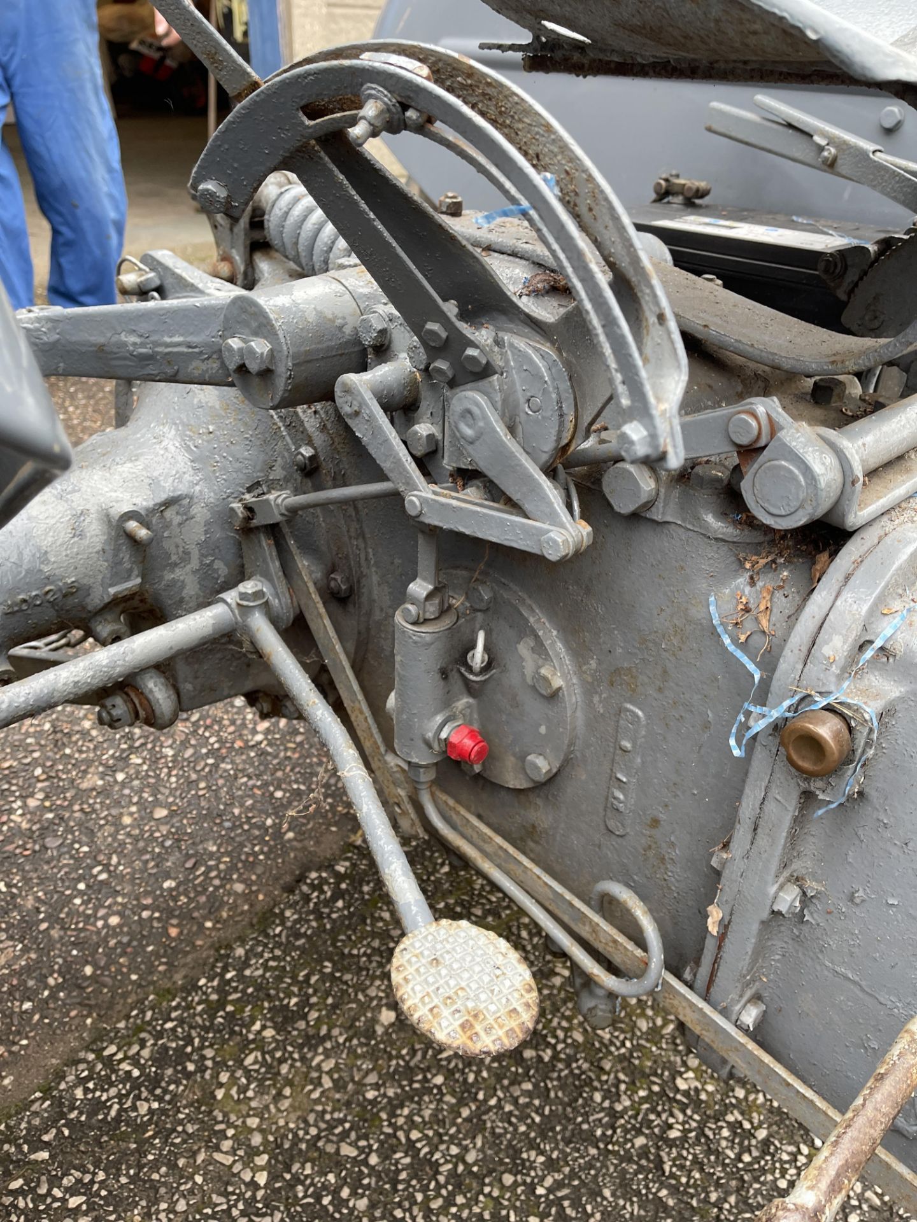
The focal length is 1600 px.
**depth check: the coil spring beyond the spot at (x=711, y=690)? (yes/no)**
yes

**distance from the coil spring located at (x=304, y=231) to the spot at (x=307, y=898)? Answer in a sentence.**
The vector from the coil spring located at (x=304, y=231) to the spot at (x=307, y=898) has a length of 51.0 centimetres.

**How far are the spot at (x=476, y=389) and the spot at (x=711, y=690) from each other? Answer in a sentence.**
As the crow flies, the spot at (x=476, y=389) to the spot at (x=711, y=690) is 20.5 centimetres.

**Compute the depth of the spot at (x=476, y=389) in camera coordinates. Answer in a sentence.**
From the lens, the spot at (x=476, y=389) is about 84.3 centimetres away.

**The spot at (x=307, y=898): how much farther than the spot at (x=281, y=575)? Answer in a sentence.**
The camera's distance to the spot at (x=307, y=898) is greater than its distance to the spot at (x=281, y=575) by 23.9 centimetres.

